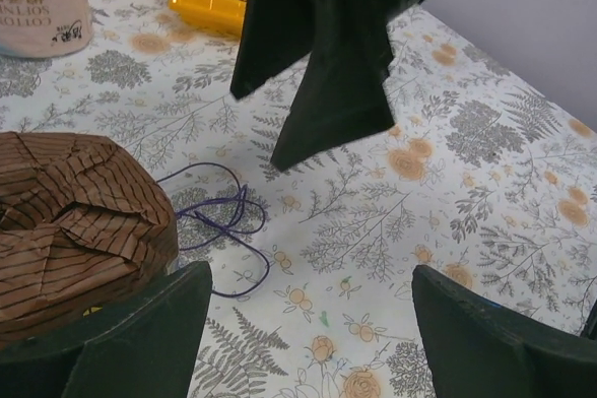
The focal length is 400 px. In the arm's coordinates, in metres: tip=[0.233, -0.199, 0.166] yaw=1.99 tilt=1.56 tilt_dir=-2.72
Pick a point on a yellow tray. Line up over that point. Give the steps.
Yellow tray: at (216, 12)
Spot straight below the gripper: (247, 388)
Error right in the image ≈ -0.088 m
Error up in the image ≈ 0.392 m
Image right, in the arm's axes = (cos(yaw), sin(yaw)) = (cos(1.99), sin(1.99)) = (-0.407, 0.913)
Image up, in the arm's axes = (-sin(yaw), cos(yaw)) = (-0.913, -0.407)
Move = error right × image right + error up × image up = -0.088 × (-0.407, 0.913) + 0.392 × (-0.913, -0.407) = (-0.322, -0.240) m
Target = tip + move = (0.233, -0.199) + (-0.322, -0.240) = (-0.089, -0.439) m
Length of the move = √((-0.322)² + (-0.240)²) = 0.402 m
Lined up before the move (within 0.02 m)? 0.402 ≥ 0.02, so no
